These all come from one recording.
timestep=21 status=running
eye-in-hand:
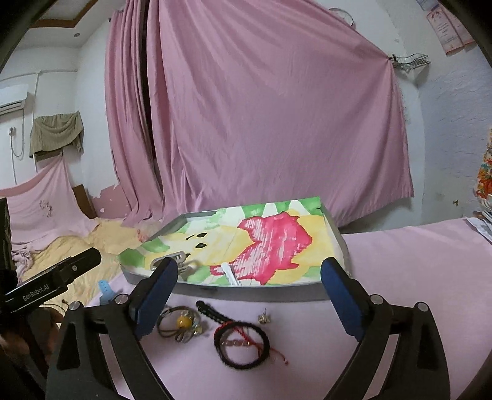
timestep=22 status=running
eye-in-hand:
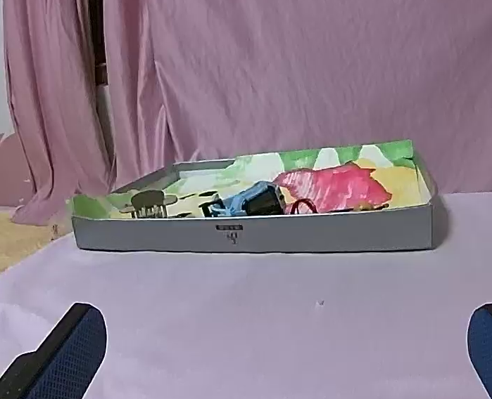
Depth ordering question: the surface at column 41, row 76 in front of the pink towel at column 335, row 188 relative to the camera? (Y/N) N
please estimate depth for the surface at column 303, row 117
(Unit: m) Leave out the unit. 1.171
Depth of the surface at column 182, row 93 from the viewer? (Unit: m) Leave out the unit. 1.205
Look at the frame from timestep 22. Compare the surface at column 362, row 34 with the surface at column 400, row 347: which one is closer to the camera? surface at column 400, row 347
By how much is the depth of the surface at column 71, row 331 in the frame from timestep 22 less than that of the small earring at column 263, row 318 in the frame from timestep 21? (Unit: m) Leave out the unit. 0.085
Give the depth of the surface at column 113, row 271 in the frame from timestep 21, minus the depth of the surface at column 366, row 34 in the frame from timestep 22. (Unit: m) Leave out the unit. -0.356
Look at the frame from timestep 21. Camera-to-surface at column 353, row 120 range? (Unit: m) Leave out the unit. 0.827
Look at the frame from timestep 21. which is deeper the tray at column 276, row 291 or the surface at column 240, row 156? surface at column 240, row 156
